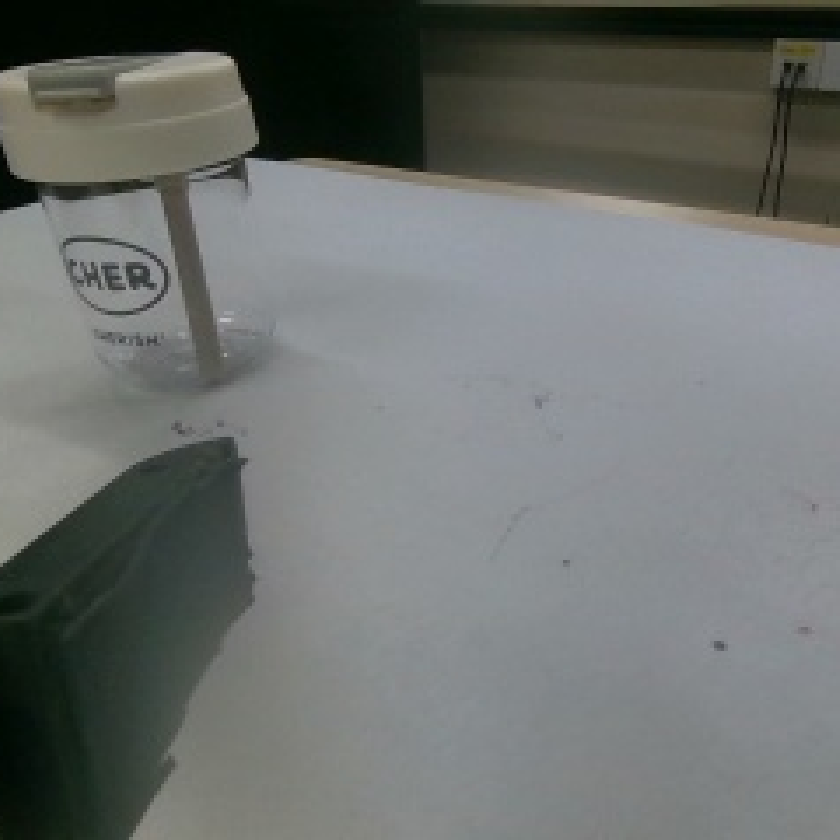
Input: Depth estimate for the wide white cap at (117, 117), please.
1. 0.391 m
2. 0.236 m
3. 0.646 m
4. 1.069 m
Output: 2.
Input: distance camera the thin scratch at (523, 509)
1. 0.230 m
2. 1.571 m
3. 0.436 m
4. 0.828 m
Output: 1.
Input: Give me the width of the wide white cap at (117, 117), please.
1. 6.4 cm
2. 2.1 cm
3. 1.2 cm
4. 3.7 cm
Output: 4.
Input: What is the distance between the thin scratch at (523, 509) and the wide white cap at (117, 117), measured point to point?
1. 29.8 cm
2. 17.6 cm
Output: 2.
